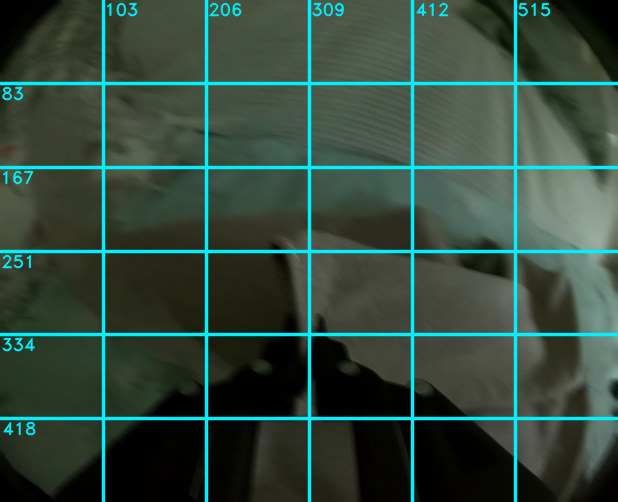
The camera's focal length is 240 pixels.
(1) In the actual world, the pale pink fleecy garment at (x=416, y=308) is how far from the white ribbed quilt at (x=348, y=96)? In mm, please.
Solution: 270mm
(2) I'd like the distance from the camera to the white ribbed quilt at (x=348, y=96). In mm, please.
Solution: 258mm
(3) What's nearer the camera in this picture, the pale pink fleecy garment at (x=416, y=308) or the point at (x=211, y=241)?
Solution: the pale pink fleecy garment at (x=416, y=308)
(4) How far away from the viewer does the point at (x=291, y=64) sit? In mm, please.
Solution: 233mm
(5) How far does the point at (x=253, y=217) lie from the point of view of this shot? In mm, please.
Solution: 246mm
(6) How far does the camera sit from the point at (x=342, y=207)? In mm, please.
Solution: 272mm
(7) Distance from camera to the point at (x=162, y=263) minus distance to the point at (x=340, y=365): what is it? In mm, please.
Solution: 120mm
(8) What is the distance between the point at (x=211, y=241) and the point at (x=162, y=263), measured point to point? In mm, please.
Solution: 54mm
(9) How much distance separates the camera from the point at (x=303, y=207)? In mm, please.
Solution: 263mm
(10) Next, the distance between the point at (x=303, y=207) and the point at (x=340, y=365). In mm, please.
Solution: 207mm
